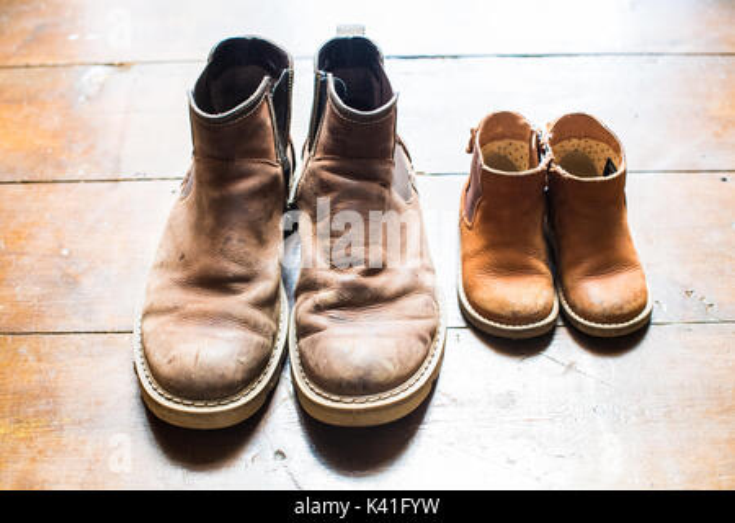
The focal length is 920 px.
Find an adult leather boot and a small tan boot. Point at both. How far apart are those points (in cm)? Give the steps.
Adult leather boot: pixel (222, 247), depth ~ 69.8 cm
Small tan boot: pixel (593, 231), depth ~ 72.7 cm
Offset across the image ~ 28.7 cm
Depth offset = 72.7 - 69.8 = 2.9 cm
Distance = sqrt(offset across the image**2 + depth offset**2) = sqrt(28.7**2 + 2.9**2) = 28.8 cm
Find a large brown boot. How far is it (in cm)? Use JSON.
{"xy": [360, 254], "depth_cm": 70.2}
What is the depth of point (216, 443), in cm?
66.5
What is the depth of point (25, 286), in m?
0.76
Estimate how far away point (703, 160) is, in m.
0.85
